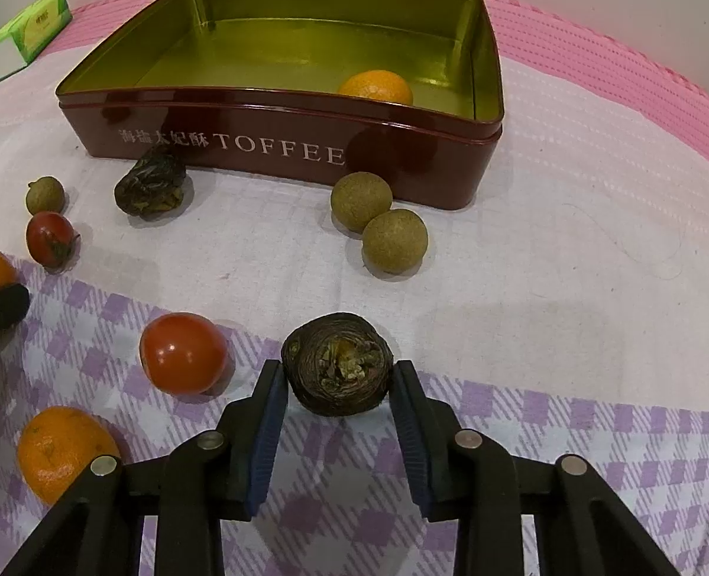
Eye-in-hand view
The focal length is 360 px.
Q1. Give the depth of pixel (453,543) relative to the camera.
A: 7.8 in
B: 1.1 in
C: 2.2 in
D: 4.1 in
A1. D

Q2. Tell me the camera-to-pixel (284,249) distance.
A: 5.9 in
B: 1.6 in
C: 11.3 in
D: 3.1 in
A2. A

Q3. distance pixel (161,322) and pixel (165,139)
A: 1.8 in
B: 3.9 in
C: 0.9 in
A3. B

